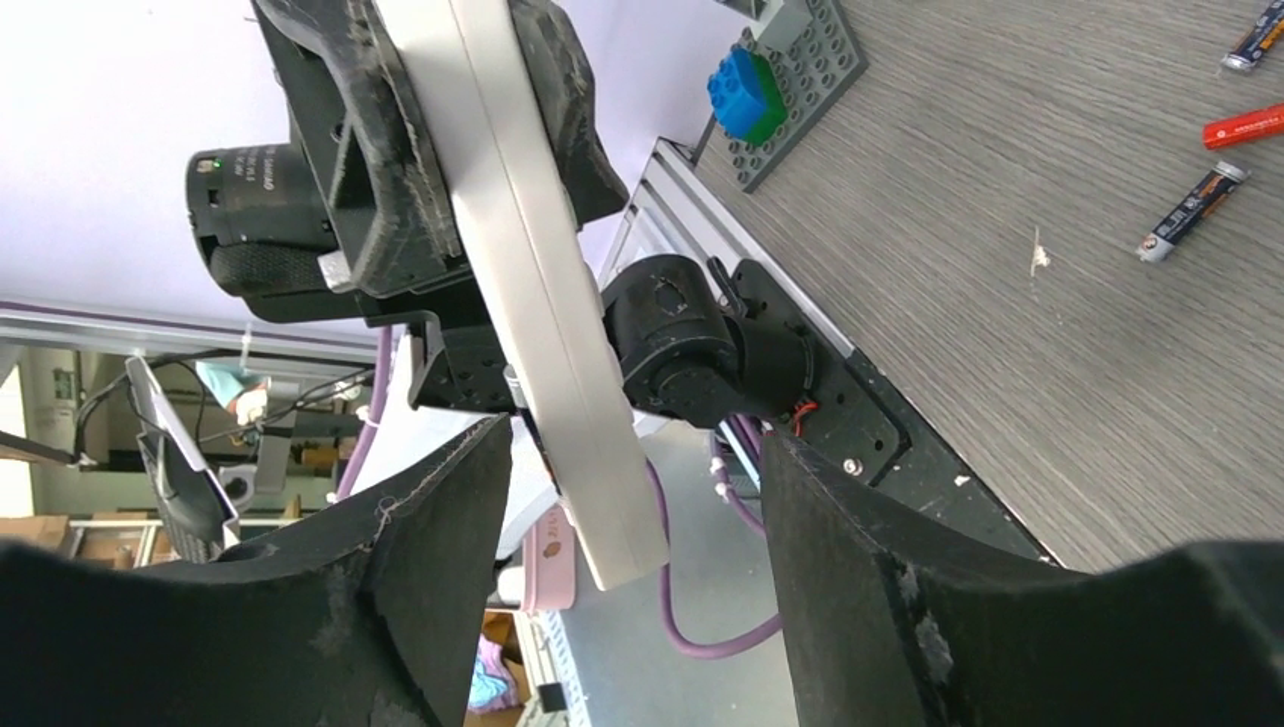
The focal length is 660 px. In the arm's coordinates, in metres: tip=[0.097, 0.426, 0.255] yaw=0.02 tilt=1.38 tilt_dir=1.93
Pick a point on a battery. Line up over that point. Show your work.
Battery: pixel (1219, 182)
Going straight down, the gripper lands at: (1151, 496)
Gap right in the image ≈ 0.050 m
Gap up in the image ≈ 0.113 m
Image right, in the arm's axes = (cos(yaw), sin(yaw)) = (cos(0.02), sin(0.02)) = (1.000, 0.020)
Image up, in the arm's axes = (-sin(yaw), cos(yaw)) = (-0.020, 1.000)
Move = gap right × image right + gap up × image up = 0.050 × (1.000, 0.020) + 0.113 × (-0.020, 1.000) = (0.048, 0.114) m
Target = tip + move = (0.097, 0.426) + (0.048, 0.114) = (0.145, 0.540) m
Length of the move = √(0.048² + 0.114²) = 0.124 m
Lined up to begin with (within 0.02 m)? 0.124 ≥ 0.02, so no
